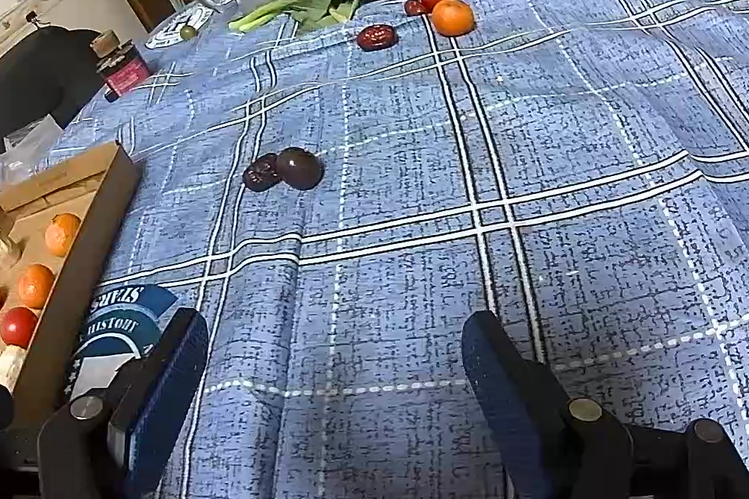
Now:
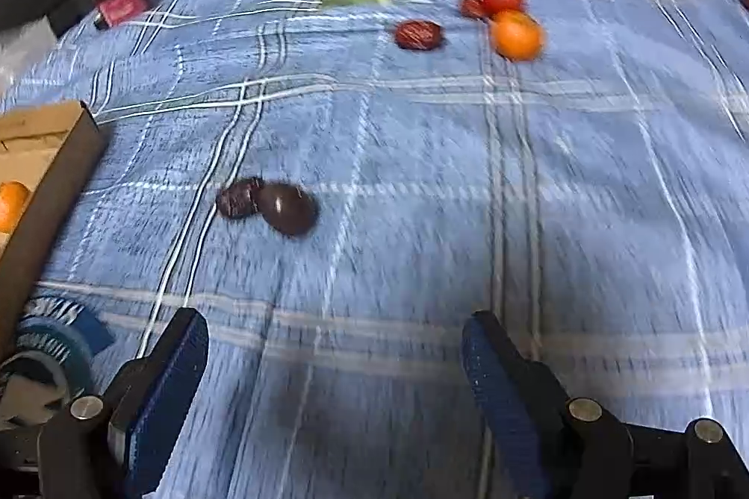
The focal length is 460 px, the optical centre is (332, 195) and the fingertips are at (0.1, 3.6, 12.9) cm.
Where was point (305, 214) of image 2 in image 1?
[314, 170]
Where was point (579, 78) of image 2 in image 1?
[507, 34]
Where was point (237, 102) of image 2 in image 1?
[245, 118]
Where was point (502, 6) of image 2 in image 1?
out of view
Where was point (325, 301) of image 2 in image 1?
[340, 220]
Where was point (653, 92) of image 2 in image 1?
[567, 24]
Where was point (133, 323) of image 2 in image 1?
[189, 282]
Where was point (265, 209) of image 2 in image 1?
[283, 173]
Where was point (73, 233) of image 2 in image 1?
[126, 240]
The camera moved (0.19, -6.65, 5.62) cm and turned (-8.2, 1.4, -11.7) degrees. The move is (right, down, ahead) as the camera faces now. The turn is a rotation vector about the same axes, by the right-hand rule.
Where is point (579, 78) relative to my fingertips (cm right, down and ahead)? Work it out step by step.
In image 1: (507, 34)
Lens distortion: large, but it has little effect on this depth
Corrected for the turn = (507, 34) rotated by (8.2, -1.4, 11.7) degrees = (541, -1)
Shift in y = -1 − 78 = -79 px
Pixels from centre = -1 − 195 = -196 px
Depth = (focal length × move down − pixels from centre × move ahead) ÷ shift = (460 × (-6.65) − (-196) × 5.62) ÷ (-79) = (-3059 − (-1101.52)) ÷ (-79) = -1957.48 ÷ (-79) = 24.8 cm
Right of the camera ≈ 15.3 cm
Down from the camera ≈ -7.2 cm
From the fingertips = (right, down, depth) − fingertips = (15.3, -7.2, 24.8) − (0.1, 3.6, 12.9) = (15.2, -10.8, 11.9) cm
Between the fingers? no
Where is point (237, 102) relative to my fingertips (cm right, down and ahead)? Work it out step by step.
In image 1: (245, 118)
Lens distortion: small
Corrected for the turn = (245, 118) rotated by (8.2, -1.4, 11.7) degrees = (255, 30)
Shift in y = 30 − 102 = -72 px
Pixels from centre = 30 − 195 = -165 px
Depth = (focal length × move down − pixels from centre × move ahead) ÷ shift = (460 × (-6.65) − (-165) × 5.62) ÷ (-72) = (-3059 − (-927.3)) ÷ (-72) = -2131.7 ÷ (-72) = 29.6 cm
Right of the camera ≈ -6.3 cm
Down from the camera ≈ -6.2 cm
From the fingertips = (right, down, depth) − fingertips = (-6.3, -6.2, 29.6) − (0.1, 3.6, 12.9) = (-6.4, -9.8, 16.7) cm
Between the fingers? no
